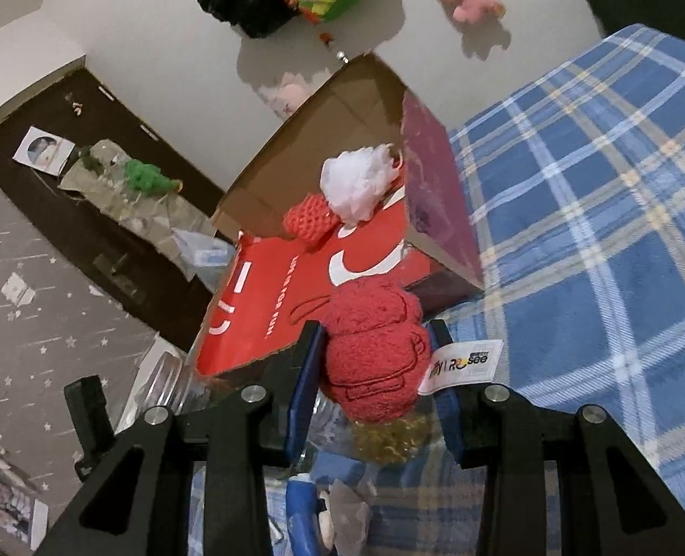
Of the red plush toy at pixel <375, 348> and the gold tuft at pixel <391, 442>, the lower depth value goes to the red plush toy.
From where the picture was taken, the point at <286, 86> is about 110cm away.
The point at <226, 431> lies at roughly 7cm from the camera.
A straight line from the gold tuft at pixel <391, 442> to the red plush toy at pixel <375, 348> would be 9cm long.
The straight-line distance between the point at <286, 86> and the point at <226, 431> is 129cm.
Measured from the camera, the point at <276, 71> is 111cm away.
